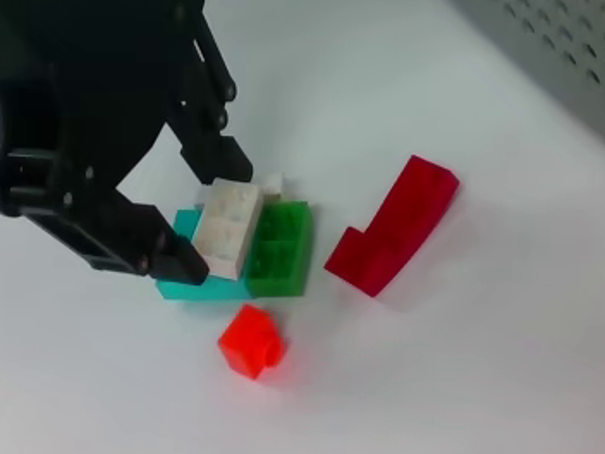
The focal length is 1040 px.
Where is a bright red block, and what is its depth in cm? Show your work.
Position in the image: (372, 257)
Opposite edges: (347, 280), (443, 168)
Span in pixels = √((443 − 347)² + (280 − 168)²) = 148 px
Physical span ≈ 4.8 cm
Depth = focal length × physical span ÷ span in pixels = 1040 × 4.8 ÷ 148 = 33.7 cm
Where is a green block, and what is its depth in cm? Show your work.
Position in the image: (277, 269)
Opposite edges: (251, 249), (310, 249)
Span in pixels = 310 − 251 = 59 px
Physical span ≈ 1.9 cm
Depth = focal length × physical span ÷ span in pixels = 1040 × 1.9 ÷ 59 = 33.5 cm
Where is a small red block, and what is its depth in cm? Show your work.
Position in the image: (250, 343)
Opposite edges: (225, 358), (274, 326)
Span in pixels = √((274 − 225)² + (358 − 326)²) = 59 px
Physical span ≈ 1.7 cm
Depth = focal length × physical span ÷ span in pixels = 1040 × 1.7 ÷ 59 = 30.0 cm
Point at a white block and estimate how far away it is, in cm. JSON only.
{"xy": [231, 214], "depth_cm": 34.0}
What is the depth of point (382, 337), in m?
0.310
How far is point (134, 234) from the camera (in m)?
0.295
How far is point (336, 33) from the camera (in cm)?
41.2
